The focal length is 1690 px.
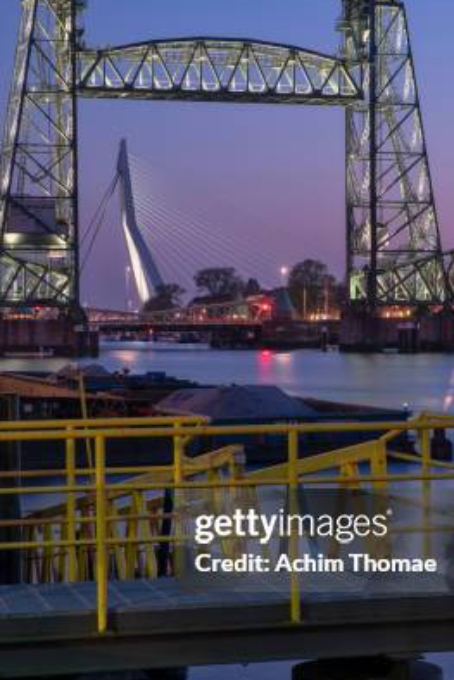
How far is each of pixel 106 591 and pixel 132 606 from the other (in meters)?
0.17

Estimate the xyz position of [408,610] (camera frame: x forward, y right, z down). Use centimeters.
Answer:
(956, 103, 154)

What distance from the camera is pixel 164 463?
42867 millimetres

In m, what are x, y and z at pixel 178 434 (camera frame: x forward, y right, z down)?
(10.32, -0.30, 0.58)

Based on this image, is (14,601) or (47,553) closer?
(14,601)

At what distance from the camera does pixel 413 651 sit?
9498 millimetres

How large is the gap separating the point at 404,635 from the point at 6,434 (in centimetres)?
259

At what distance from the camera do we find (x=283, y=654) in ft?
31.2

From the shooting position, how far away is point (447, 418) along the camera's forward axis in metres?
10.8

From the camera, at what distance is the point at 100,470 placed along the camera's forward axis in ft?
31.4

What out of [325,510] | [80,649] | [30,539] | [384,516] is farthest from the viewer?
[30,539]

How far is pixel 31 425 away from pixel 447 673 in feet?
31.9

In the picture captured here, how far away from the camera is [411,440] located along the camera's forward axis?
49409 mm

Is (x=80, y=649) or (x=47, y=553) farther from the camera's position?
(x=47, y=553)

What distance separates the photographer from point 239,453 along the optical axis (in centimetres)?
1268

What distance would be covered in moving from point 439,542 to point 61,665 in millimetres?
4088

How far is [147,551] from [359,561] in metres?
4.38

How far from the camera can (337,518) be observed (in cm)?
1242

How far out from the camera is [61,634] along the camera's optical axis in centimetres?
938

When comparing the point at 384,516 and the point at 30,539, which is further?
the point at 30,539

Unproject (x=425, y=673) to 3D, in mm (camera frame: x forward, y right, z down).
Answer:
(9635, 1140, 1918)

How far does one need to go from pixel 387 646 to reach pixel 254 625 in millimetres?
763

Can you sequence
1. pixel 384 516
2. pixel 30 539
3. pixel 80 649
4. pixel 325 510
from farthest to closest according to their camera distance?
1. pixel 30 539
2. pixel 325 510
3. pixel 384 516
4. pixel 80 649
